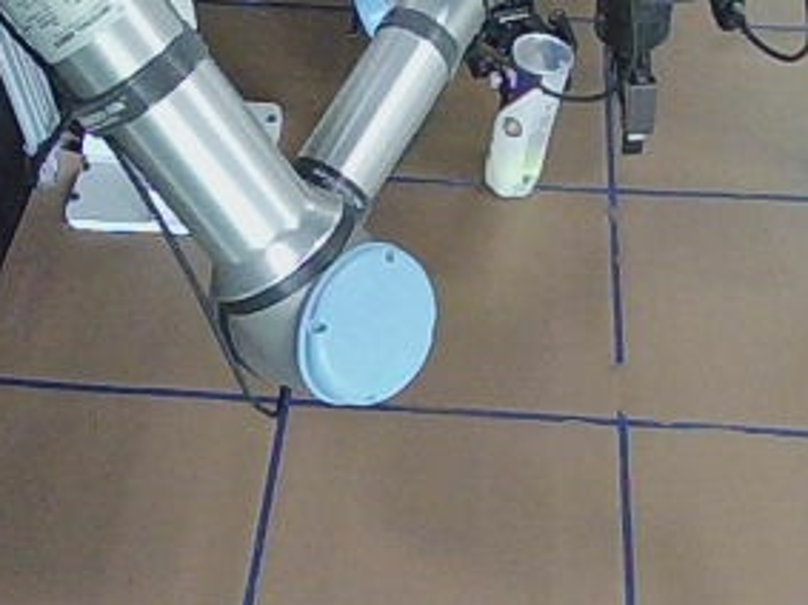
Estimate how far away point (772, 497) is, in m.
1.181
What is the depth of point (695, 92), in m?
1.596
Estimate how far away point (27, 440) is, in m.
1.222
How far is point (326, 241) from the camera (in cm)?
71.6
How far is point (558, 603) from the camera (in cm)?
110.4
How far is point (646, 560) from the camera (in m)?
1.135
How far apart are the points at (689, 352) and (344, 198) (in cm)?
58.2
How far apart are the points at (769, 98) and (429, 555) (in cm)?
93.6
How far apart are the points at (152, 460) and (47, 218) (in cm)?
44.6
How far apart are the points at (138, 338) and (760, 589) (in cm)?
79.2
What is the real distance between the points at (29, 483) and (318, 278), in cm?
62.5
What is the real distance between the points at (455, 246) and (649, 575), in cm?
53.0
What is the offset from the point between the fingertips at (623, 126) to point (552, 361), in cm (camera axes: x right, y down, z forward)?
-5.4, 23.4, 17.9
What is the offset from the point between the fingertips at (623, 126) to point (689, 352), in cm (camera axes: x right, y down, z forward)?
11.7, 22.3, 18.8
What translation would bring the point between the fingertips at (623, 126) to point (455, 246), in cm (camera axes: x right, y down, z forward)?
-16.9, 7.3, 29.3
